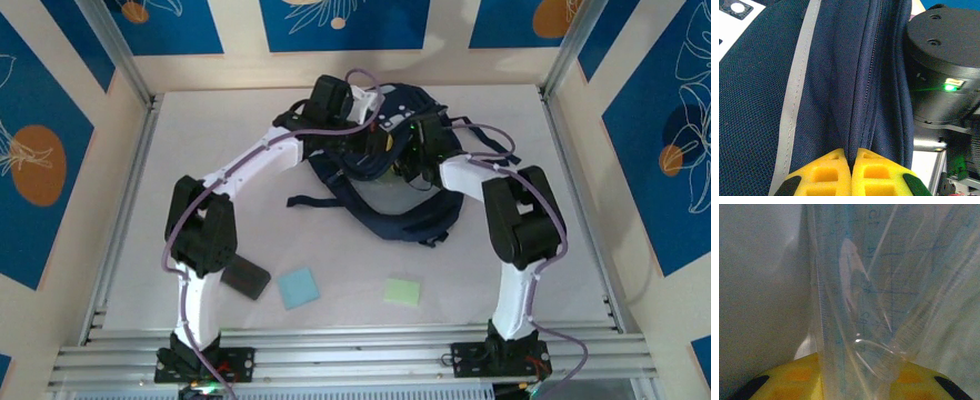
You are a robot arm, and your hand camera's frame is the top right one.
Question: Farther one, the zipper at 869,61 or the spot at pixel 818,155?
A: the spot at pixel 818,155 B: the zipper at 869,61
Answer: A

Question: How much distance separates the camera from the spot at pixel 905,65?
A: 14.0 centimeters B: 20.3 centimeters C: 9.6 centimeters D: 6.6 centimeters
Answer: C

Question: ok so the spot at pixel 756,142 and the spot at pixel 819,174, which one is further away from the camera in this shot
A: the spot at pixel 756,142 B: the spot at pixel 819,174
Answer: A

Question: Say the depth of the spot at pixel 974,56.
A: 7.7 centimeters B: 16.2 centimeters
Answer: A

Question: am i right that the spot at pixel 826,175 is further from camera than the spot at pixel 783,90
A: Yes B: No
Answer: B

